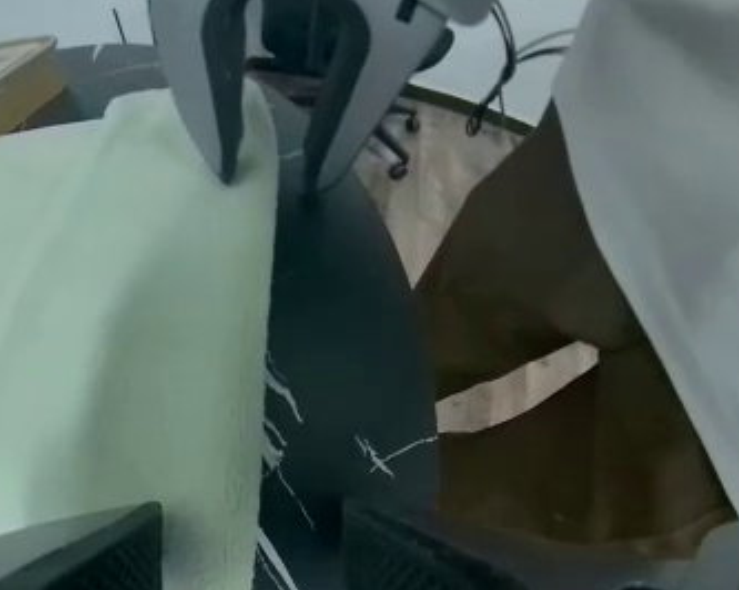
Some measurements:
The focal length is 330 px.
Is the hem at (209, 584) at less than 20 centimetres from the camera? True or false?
true
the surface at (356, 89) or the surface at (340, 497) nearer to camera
the surface at (340, 497)
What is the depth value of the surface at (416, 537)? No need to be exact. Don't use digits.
six centimetres
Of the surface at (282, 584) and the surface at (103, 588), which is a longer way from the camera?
the surface at (282, 584)
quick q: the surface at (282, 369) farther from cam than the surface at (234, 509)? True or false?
true
